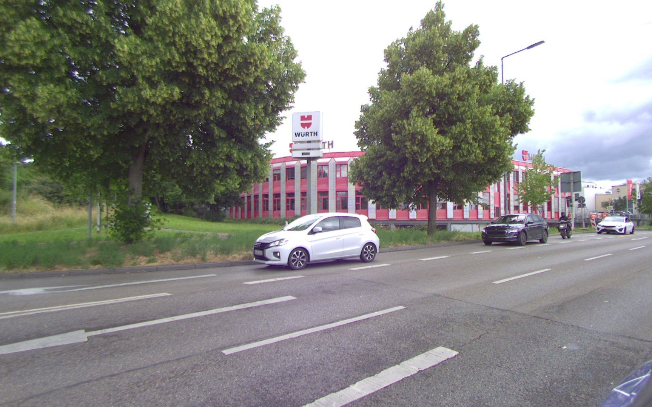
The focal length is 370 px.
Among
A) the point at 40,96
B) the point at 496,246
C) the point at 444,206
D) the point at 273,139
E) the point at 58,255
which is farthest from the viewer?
the point at 444,206

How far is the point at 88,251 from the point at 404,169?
13.7 metres

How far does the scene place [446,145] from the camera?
17.0m

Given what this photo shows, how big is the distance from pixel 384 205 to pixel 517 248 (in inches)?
273

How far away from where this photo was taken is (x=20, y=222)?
21788 mm

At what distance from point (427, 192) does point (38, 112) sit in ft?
60.3

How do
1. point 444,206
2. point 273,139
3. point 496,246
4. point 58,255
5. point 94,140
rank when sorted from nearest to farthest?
point 58,255, point 94,140, point 273,139, point 496,246, point 444,206

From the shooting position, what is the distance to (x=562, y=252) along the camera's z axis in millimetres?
13087

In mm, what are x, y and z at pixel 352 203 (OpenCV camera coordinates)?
(2836, 29, 39652)

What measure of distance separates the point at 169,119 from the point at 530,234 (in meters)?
15.7

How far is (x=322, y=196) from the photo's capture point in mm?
40819

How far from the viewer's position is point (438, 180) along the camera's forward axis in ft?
66.9

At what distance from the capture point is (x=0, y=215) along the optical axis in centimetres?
2308

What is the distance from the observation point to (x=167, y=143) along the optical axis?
10912 millimetres

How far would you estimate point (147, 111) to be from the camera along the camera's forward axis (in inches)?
375

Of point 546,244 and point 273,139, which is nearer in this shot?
point 273,139

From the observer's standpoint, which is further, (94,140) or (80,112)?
(94,140)

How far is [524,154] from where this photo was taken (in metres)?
48.9

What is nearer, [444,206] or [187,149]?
[187,149]

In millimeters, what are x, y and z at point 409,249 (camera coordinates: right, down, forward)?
(3348, 1778, 15070)

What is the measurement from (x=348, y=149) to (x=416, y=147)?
24474 mm

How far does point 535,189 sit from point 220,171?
83.6ft

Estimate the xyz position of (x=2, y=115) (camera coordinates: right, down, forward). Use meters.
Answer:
(-8.73, -2.28, 10.10)
